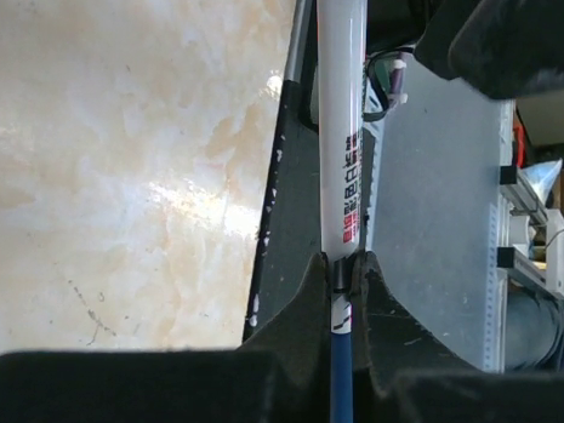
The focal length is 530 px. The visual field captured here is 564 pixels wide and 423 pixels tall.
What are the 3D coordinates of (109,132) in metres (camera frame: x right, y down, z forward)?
(-0.072, -0.033, 0.230)

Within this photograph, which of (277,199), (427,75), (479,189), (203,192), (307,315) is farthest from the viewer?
(479,189)

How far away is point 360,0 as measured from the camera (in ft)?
0.356

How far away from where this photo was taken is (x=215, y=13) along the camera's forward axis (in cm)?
28.2

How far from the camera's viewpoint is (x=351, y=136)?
0.397ft

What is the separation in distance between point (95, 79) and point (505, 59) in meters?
0.187

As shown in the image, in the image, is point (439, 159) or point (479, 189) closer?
point (439, 159)

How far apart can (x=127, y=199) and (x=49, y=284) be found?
0.157 ft

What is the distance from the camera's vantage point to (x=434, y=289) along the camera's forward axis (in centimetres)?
52.5

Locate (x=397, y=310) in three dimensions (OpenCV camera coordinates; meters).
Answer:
(0.022, 0.019, 0.100)

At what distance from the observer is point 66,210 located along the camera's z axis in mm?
215

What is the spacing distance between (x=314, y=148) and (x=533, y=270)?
2.054 feet

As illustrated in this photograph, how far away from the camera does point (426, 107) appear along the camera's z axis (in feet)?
1.699

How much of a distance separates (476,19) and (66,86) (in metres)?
0.179

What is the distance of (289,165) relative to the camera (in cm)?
33.1

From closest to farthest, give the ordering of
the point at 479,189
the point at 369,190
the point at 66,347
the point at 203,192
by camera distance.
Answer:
the point at 66,347 < the point at 203,192 < the point at 369,190 < the point at 479,189

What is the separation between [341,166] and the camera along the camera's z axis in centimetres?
12.4

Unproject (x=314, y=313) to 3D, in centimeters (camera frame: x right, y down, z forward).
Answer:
(0.6, 1.9, 10.0)

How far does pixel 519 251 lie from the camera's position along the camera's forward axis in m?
0.744

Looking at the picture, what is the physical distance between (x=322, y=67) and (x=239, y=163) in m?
0.184

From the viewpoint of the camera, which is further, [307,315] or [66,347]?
[66,347]

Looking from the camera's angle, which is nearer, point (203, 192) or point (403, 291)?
point (203, 192)

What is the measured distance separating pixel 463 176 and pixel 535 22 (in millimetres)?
568
